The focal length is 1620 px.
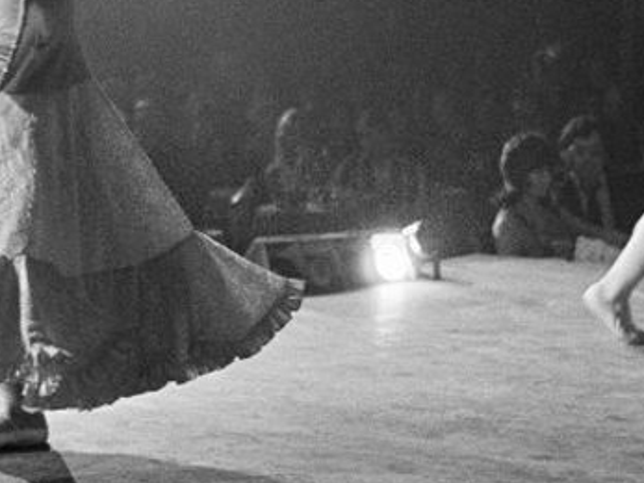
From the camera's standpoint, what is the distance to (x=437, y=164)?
32.6ft

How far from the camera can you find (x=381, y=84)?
1324 centimetres

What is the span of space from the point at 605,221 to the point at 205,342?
546 cm

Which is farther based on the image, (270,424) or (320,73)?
(320,73)

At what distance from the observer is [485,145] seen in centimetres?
1115

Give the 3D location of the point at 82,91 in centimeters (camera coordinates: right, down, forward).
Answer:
(-54, -34, 361)

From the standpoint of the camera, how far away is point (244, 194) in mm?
9262

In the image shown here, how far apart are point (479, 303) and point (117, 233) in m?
3.18

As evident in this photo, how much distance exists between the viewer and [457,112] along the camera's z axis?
1162cm

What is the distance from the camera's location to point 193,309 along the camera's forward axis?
359 centimetres

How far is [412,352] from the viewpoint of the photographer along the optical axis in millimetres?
5420

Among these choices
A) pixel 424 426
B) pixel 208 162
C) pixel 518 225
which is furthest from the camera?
pixel 208 162

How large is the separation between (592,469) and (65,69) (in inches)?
59.0

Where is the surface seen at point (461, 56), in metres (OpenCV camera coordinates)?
(1.18, -1.57, 13.69)

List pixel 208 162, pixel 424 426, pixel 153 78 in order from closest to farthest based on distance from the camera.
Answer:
1. pixel 424 426
2. pixel 208 162
3. pixel 153 78

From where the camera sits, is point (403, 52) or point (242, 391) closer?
point (242, 391)

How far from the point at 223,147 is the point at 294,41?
3.98m

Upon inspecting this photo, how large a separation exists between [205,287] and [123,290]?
0.71ft

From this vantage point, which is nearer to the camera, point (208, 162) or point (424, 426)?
point (424, 426)

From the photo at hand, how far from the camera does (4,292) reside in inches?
131

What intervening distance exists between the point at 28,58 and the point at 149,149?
5.45 metres

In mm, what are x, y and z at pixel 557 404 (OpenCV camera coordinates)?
(650, 447, 4509)

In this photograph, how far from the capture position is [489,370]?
5.04 m
